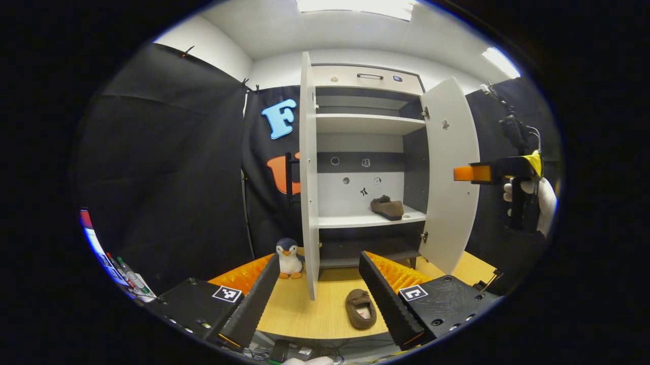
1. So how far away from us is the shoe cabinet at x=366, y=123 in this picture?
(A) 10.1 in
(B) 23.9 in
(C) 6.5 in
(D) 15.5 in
B
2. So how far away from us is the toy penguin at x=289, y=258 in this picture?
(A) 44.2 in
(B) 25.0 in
B
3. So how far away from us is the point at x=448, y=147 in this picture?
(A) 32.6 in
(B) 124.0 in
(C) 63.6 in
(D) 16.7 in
D
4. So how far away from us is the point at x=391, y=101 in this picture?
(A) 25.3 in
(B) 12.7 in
A
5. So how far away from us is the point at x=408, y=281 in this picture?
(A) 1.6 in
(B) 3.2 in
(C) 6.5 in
B
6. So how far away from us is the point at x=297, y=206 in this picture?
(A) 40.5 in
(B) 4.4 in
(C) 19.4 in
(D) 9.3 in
A
